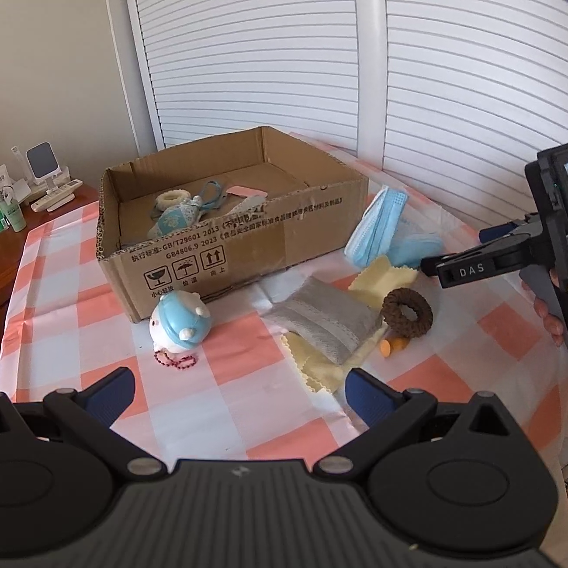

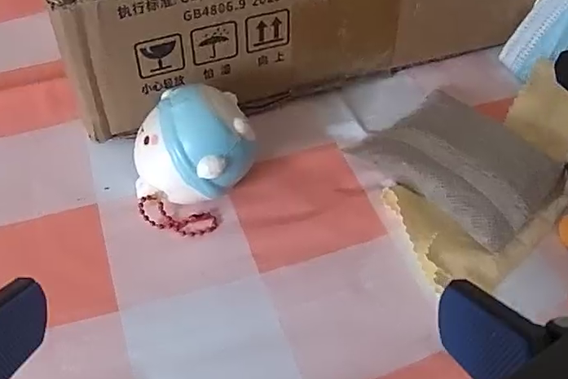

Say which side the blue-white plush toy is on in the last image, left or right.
left
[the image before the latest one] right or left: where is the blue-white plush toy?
left
